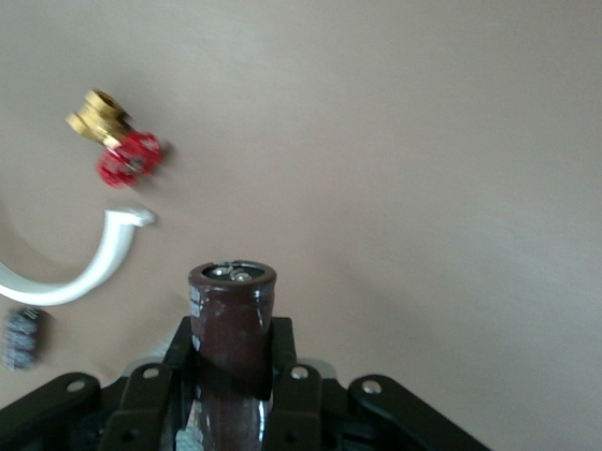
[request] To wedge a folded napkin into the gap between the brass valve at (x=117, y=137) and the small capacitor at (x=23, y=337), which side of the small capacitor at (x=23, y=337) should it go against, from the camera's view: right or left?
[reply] right
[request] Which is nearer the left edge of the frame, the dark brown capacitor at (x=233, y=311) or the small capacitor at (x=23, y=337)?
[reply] the small capacitor
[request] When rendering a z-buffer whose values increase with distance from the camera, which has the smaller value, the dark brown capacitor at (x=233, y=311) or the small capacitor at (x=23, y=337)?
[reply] the dark brown capacitor
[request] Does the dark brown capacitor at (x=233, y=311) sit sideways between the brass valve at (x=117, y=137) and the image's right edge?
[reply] yes
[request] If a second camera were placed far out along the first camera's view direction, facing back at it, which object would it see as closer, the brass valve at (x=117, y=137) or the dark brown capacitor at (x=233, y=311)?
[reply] the brass valve
